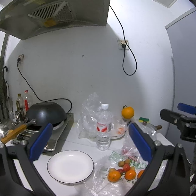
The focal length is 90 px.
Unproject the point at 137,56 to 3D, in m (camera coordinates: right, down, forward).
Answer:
(0.337, -0.343, 0.665)

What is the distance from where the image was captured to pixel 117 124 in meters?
0.50

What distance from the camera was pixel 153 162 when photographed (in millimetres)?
47

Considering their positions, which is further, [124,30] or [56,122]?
[124,30]

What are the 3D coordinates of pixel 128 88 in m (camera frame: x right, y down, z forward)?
(0.240, -0.072, 0.704)

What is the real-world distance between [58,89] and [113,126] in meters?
0.50

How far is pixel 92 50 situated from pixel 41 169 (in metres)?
0.80

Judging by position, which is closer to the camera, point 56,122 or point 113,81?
point 56,122

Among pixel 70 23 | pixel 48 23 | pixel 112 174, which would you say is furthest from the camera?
pixel 70 23

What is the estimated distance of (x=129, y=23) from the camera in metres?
0.61

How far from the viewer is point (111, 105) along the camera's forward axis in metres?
0.72

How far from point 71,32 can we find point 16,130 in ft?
2.69

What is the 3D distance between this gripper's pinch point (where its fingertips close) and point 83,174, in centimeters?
26.4

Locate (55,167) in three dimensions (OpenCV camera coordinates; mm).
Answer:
(-154, 268, 249)

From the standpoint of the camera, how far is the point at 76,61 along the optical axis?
26.24 inches

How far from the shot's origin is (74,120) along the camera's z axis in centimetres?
73.8

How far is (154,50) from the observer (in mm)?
654

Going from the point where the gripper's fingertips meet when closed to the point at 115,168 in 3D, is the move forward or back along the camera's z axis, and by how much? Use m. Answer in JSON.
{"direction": "forward", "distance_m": 0.131}

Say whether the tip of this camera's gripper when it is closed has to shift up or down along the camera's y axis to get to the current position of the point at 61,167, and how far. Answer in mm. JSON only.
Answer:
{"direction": "down", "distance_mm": 236}

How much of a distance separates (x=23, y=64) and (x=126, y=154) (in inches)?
42.55

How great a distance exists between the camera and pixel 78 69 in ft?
2.22

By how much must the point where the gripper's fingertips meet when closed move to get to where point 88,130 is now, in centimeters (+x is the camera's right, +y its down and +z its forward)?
(-3.2, 12.8, 30.8)

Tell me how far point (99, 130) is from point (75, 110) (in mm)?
388

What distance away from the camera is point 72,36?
24.86 inches

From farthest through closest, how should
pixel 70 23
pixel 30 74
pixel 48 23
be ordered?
pixel 30 74 → pixel 70 23 → pixel 48 23

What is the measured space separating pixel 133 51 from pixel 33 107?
84.6 centimetres
